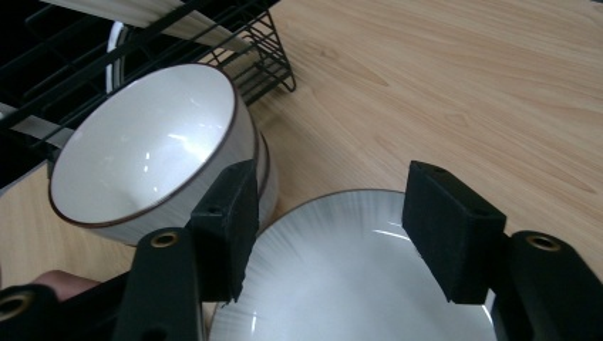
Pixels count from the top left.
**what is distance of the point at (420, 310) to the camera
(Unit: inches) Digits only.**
7.2

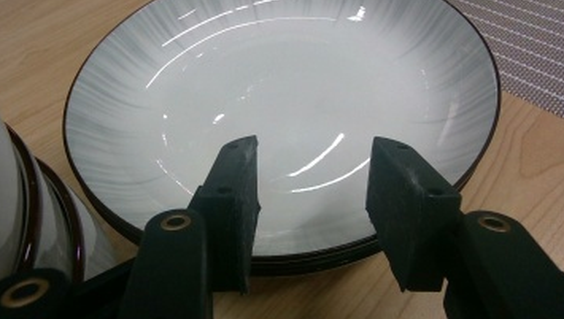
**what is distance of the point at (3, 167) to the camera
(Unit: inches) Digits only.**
2.4

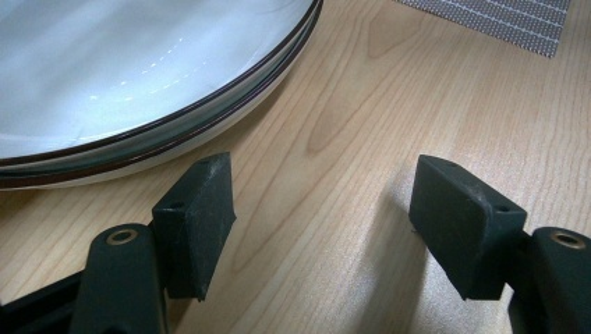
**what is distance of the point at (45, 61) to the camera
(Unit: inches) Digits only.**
4.8

